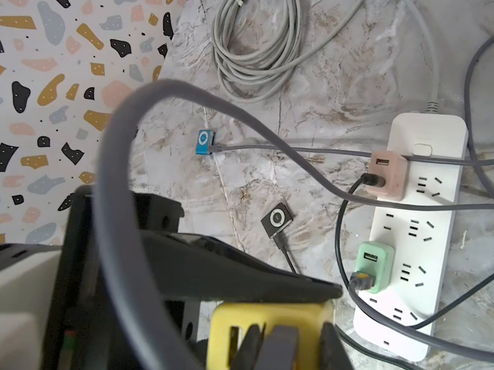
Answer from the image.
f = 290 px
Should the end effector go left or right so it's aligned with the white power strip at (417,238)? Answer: right
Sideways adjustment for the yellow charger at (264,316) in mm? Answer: 10 to the left
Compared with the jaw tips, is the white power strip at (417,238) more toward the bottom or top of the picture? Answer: top
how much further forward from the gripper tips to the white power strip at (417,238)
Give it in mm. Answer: 173
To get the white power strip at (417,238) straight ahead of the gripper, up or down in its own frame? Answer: down
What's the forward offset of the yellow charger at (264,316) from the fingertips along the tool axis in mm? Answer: 5
